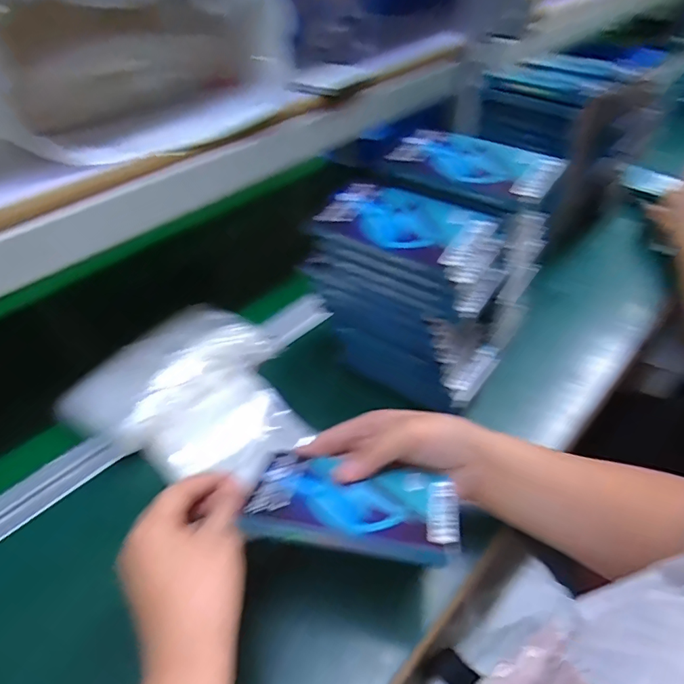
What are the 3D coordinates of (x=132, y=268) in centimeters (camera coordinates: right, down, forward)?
(-33.1, -11.6, 74.0)

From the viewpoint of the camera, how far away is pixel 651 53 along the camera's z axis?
38.27 inches

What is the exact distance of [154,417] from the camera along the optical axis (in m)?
0.423

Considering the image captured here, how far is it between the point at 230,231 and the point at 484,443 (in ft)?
1.559

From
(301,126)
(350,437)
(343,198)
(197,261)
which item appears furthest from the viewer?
(197,261)

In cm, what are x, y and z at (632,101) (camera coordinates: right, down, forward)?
(35.7, -29.6, 57.6)

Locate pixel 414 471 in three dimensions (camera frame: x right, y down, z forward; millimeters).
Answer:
(52, 93, 335)

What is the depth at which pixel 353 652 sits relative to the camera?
1.318ft

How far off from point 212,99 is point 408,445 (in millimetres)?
385

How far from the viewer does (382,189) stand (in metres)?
0.413

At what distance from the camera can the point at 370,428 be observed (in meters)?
0.350

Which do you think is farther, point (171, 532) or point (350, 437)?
point (350, 437)

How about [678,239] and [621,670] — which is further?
[678,239]

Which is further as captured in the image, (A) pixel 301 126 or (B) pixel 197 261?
(B) pixel 197 261

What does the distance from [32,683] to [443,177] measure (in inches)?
20.09

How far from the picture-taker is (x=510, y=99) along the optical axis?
0.526 metres

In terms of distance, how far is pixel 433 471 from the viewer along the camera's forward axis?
0.334 m

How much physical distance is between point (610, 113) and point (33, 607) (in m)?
0.767

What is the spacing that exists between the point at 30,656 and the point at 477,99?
0.694 meters

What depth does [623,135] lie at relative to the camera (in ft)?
1.991

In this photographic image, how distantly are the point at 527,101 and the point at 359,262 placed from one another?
303 mm

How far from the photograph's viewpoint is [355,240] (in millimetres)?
378

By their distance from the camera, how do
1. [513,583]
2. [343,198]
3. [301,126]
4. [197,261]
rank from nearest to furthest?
[343,198], [301,126], [513,583], [197,261]
